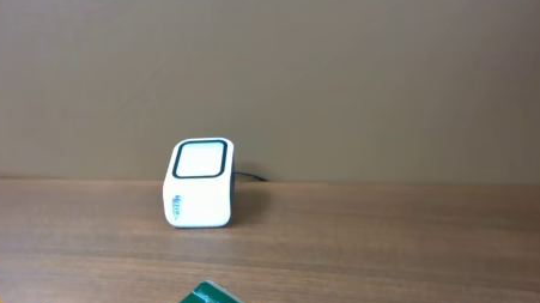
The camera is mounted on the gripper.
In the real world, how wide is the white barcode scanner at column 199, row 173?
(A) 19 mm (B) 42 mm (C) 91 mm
C

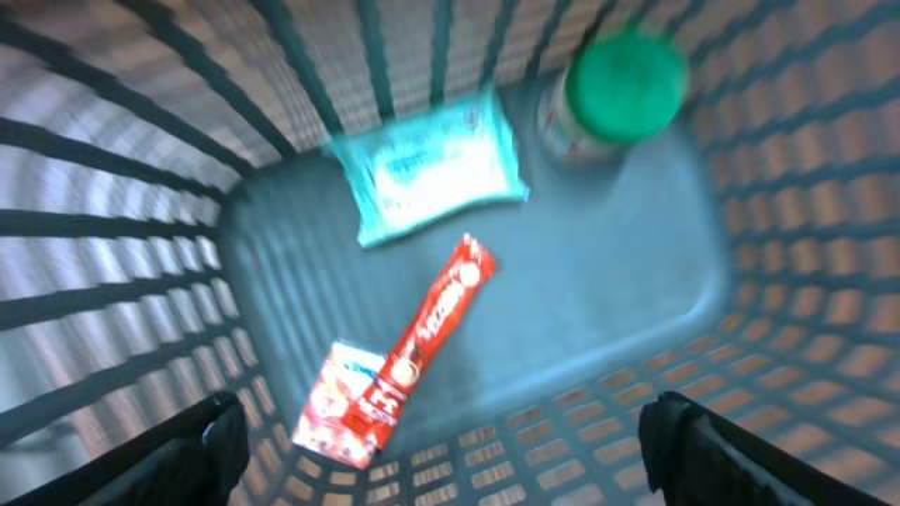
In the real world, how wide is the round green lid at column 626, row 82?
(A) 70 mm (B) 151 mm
A

